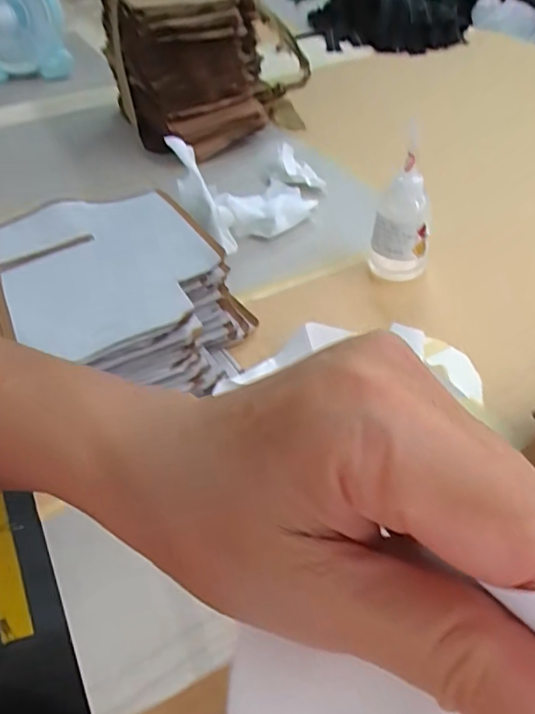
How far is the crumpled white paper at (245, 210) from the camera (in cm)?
72.5
